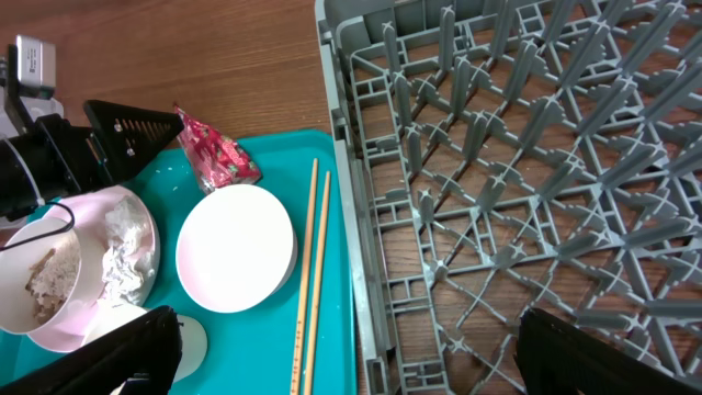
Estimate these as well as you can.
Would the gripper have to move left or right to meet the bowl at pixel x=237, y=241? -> left
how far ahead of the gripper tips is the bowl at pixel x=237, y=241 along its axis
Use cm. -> 24.5
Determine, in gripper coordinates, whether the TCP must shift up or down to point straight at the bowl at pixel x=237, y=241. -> down
